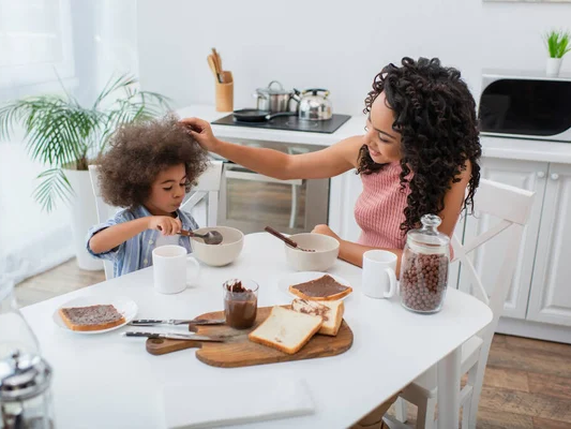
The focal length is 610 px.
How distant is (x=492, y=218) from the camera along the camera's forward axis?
2.62 meters

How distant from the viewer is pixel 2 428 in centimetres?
72

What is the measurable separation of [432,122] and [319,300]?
0.53m

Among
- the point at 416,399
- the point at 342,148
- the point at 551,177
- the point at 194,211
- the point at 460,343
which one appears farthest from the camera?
the point at 194,211

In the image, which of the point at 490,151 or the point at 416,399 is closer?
the point at 416,399

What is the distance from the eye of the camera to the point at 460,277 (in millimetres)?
2744

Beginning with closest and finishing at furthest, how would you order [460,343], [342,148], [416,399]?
[460,343] < [416,399] < [342,148]

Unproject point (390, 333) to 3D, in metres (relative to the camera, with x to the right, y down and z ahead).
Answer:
(0.21, 0.24, 1.25)

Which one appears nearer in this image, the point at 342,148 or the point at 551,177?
the point at 342,148

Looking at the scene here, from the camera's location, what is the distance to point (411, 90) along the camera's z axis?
4.87 ft

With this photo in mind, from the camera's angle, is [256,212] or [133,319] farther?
[256,212]

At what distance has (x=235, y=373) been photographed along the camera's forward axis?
1.10 meters

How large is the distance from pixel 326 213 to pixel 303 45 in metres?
0.96

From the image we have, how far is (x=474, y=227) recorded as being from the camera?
8.68ft

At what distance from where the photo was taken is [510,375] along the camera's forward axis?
245cm

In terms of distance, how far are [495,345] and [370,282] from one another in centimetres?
153

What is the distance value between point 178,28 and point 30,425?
294cm

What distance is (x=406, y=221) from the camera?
1639 mm

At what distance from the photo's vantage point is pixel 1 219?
111 inches

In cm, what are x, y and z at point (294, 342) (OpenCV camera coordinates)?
(2, 24, 116)

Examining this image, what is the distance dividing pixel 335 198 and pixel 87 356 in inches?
69.5

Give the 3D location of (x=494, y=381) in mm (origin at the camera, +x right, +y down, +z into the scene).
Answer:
(818, 652, 2413)

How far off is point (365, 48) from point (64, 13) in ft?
5.01
